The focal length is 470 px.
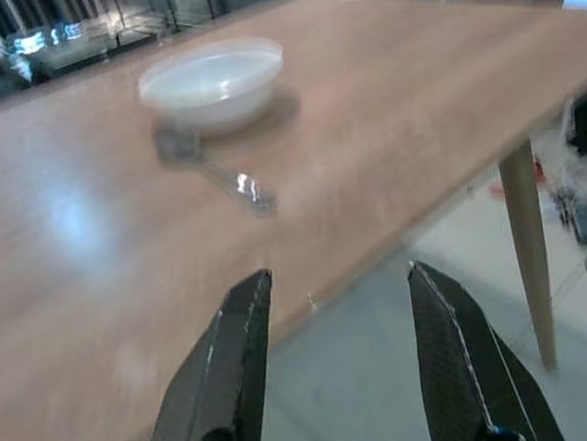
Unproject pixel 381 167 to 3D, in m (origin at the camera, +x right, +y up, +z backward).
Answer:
(0.067, 0.040, -0.358)

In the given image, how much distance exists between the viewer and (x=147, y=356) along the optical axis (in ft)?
0.847

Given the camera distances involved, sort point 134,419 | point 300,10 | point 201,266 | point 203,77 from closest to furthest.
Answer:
1. point 134,419
2. point 201,266
3. point 203,77
4. point 300,10

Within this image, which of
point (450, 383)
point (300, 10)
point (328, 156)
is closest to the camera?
point (450, 383)

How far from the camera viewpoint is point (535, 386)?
0.072m

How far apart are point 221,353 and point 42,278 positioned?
1.004ft

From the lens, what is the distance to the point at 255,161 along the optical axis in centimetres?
40.4

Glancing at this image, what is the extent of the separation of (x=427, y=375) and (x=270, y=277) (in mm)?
38

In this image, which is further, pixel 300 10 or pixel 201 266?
pixel 300 10

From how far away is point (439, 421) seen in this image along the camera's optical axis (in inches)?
3.20

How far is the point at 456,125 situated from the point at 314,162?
122mm

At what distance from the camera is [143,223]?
1.193 ft

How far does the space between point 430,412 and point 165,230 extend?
0.290 m

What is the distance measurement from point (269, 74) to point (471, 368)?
0.409 metres

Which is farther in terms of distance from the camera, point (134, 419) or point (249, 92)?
point (249, 92)

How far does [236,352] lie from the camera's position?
0.077m

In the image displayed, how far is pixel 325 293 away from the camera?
0.877 ft

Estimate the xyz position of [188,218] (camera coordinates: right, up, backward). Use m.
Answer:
(-0.078, 0.001, -0.356)

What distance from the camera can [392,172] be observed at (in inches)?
13.74

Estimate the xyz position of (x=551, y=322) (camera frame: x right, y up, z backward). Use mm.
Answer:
(449, -177, -801)

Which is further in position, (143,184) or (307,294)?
(143,184)

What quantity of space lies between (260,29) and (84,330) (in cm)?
63.8

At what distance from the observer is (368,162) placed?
36.7 cm
